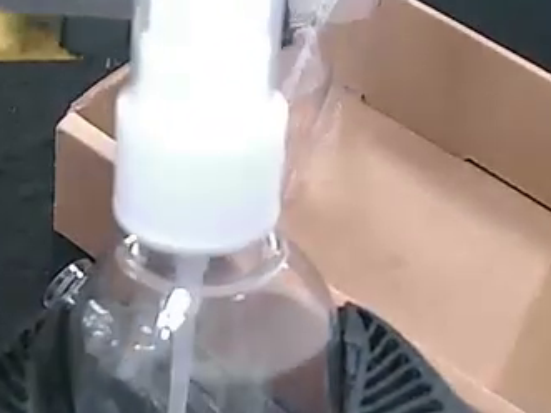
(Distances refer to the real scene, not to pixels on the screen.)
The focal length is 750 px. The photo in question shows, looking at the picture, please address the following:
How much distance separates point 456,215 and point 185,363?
0.211m

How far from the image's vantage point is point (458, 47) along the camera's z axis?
0.307 m

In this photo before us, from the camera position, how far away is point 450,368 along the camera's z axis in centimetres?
19.8

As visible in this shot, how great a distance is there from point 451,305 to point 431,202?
4.5cm

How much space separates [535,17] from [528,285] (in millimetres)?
173

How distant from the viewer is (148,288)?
0.103m

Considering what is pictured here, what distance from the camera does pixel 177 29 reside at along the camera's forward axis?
8.8cm

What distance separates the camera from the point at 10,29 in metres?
0.133

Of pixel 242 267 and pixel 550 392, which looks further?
pixel 550 392

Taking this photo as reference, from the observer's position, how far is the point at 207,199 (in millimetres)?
95

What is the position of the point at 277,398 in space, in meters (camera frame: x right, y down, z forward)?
(0.000, 0.027, 0.108)

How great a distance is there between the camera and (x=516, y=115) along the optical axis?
30.6 cm

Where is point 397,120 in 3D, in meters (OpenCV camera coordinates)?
(0.051, -0.036, 0.323)

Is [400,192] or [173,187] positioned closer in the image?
[173,187]

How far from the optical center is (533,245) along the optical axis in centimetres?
29.7

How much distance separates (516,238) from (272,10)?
0.226 m

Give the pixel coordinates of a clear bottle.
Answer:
[197,337]

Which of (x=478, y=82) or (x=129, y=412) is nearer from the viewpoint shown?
(x=129, y=412)
